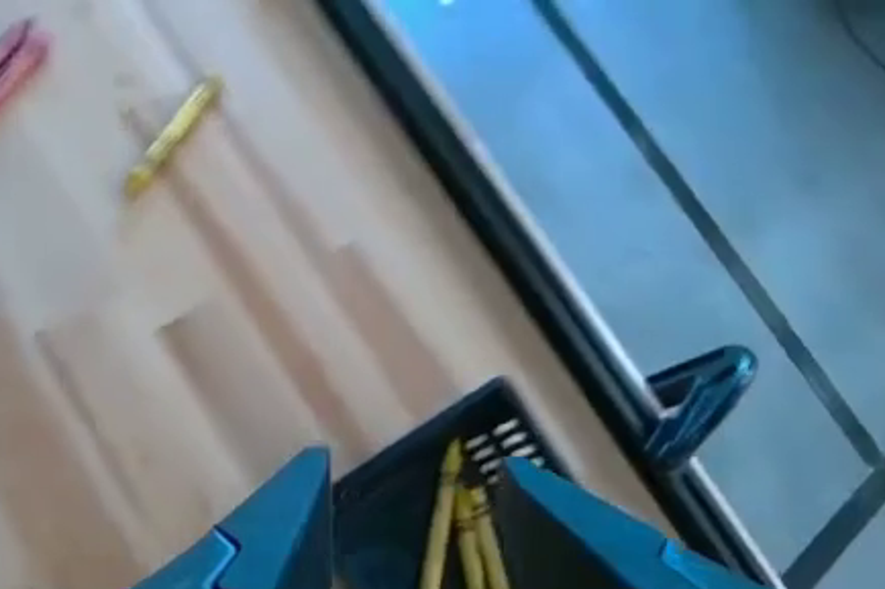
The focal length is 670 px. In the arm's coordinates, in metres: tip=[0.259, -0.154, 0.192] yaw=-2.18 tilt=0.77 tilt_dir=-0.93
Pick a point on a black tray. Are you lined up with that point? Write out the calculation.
Black tray: at (388, 534)
Spot straight below the gripper: (257, 563)
Gap right in the image ≈ 0.060 m
Gap up in the image ≈ 0.015 m
Image right, in the arm's axes = (cos(yaw), sin(yaw)) = (cos(-2.18), sin(-2.18)) = (-0.572, -0.820)
Image up, in the arm's axes = (-sin(yaw), cos(yaw)) = (0.820, -0.572)
Move = gap right × image right + gap up × image up = 0.060 × (-0.572, -0.820) + 0.015 × (0.820, -0.572) = (-0.022, -0.058) m
Target = tip + move = (0.259, -0.154) + (-0.022, -0.058) = (0.237, -0.212) m
Length of the move = √((-0.022)² + (-0.058)²) = 0.062 m
Lined up (within 0.02 m)? 0.062 ≥ 0.02, so no
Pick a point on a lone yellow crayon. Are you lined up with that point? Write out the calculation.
Lone yellow crayon: at (172, 135)
Spot straight below the gripper: (257, 563)
Gap right in the image ≈ -0.059 m
Gap up in the image ≈ 0.210 m
Image right, in the arm's axes = (cos(yaw), sin(yaw)) = (cos(-2.18), sin(-2.18)) = (-0.572, -0.820)
Image up, in the arm's axes = (-sin(yaw), cos(yaw)) = (0.820, -0.572)
Move = gap right × image right + gap up × image up = -0.059 × (-0.572, -0.820) + 0.210 × (0.820, -0.572) = (0.206, -0.072) m
Target = tip + move = (0.259, -0.154) + (0.206, -0.072) = (0.465, -0.226) m
Length of the move = √(0.206² + (-0.072)²) = 0.218 m
Lined up (within 0.02 m)? 0.218 ≥ 0.02, so no
